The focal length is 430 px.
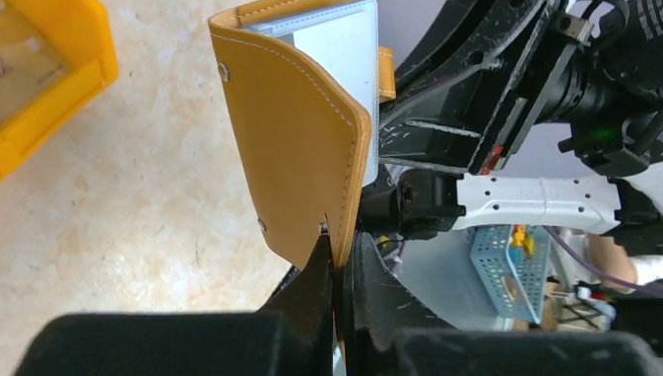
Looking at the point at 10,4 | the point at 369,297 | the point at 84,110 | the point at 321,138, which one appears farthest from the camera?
the point at 84,110

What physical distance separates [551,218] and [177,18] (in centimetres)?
48.1

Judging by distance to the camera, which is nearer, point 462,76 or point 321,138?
point 321,138

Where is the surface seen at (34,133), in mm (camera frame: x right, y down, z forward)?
(-201, -37, 294)

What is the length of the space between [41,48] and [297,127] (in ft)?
0.98

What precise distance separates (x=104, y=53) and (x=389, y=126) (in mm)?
241

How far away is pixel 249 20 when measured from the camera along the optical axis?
0.16 m

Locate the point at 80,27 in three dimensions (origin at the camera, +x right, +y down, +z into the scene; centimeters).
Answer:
(-18.2, -11.6, 31.3)

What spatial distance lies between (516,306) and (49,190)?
848 mm

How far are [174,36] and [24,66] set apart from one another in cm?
15.1

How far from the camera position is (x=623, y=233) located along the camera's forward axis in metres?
0.49

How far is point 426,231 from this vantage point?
20.50 inches

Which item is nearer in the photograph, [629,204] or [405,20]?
[629,204]

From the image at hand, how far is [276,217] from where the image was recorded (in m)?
0.17

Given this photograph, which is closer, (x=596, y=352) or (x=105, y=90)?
(x=596, y=352)

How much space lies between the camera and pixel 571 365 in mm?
33

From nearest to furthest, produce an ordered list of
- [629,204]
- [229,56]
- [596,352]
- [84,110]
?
[596,352] < [229,56] < [84,110] < [629,204]

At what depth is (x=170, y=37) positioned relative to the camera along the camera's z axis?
0.43 meters

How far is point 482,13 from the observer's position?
22.0cm

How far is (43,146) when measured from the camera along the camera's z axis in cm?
33.1

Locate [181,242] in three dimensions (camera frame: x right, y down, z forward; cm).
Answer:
(-14.0, 5.1, 40.4)

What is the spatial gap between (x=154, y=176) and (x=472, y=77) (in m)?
0.30

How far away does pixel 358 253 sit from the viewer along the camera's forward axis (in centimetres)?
11.9
